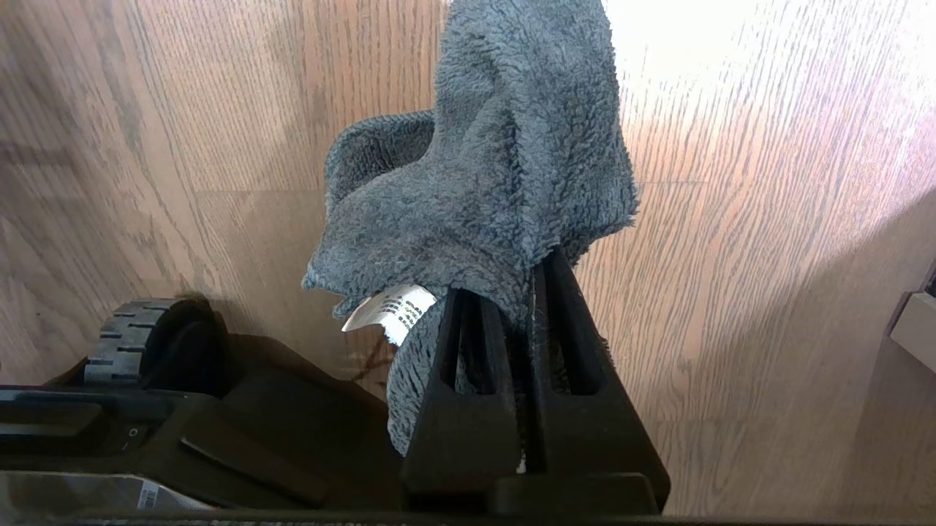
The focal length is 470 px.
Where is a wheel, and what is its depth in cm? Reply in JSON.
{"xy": [164, 334], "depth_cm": 44.8}
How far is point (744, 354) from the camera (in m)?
0.544
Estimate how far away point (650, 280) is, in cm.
49.9
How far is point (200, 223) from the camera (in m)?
0.484
